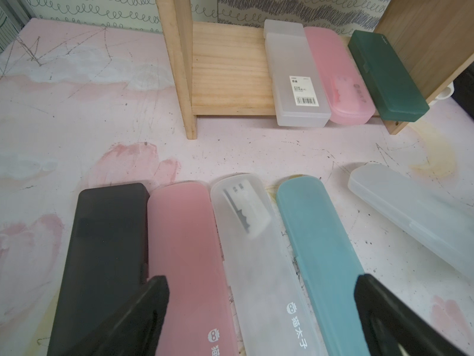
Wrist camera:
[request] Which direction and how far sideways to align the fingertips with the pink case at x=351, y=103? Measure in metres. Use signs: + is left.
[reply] -0.132
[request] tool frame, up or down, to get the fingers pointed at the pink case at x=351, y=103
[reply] up
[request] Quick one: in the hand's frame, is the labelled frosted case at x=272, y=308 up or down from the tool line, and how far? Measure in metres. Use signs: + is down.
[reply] 0.132
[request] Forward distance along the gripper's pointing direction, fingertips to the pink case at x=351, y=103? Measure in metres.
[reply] 0.242
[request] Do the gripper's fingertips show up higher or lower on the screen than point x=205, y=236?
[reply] lower
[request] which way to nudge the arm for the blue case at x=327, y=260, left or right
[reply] right
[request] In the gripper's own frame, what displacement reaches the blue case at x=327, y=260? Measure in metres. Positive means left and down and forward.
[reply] [-0.084, 0.118, 0.116]
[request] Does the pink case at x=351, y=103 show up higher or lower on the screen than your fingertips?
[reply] higher
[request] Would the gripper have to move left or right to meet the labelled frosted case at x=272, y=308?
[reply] right
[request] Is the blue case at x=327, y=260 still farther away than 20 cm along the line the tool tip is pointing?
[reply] no
